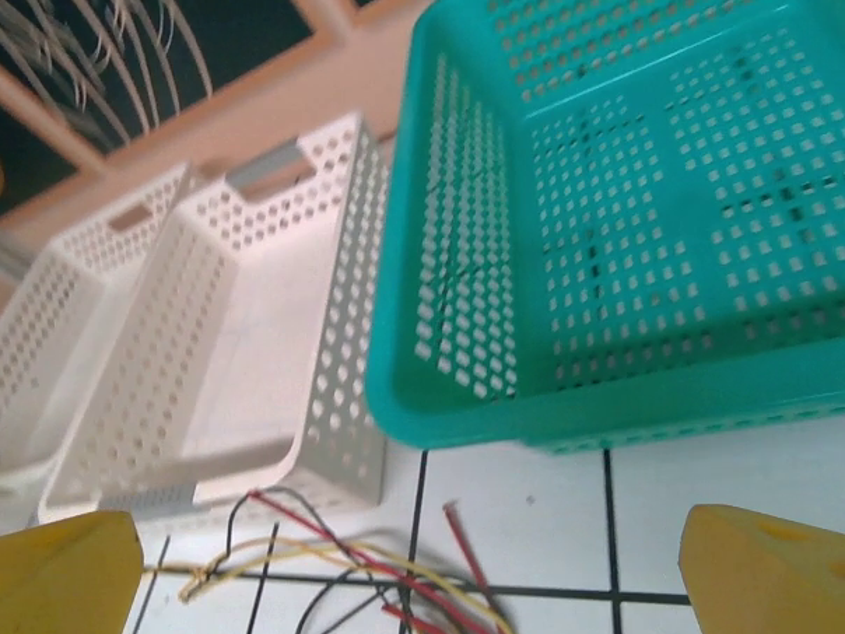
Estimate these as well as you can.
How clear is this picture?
It's fairly soft and slightly blurry, though the main objects are easy to make out.
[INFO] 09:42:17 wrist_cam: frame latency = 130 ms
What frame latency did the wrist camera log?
130 ms
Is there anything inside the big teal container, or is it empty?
It looks empty.
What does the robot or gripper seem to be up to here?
It may be sorting or picking up the loose wires near the baskets, though no grasp is happening yet.
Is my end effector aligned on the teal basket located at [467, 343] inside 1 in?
No
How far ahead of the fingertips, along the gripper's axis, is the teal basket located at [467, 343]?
7 in.
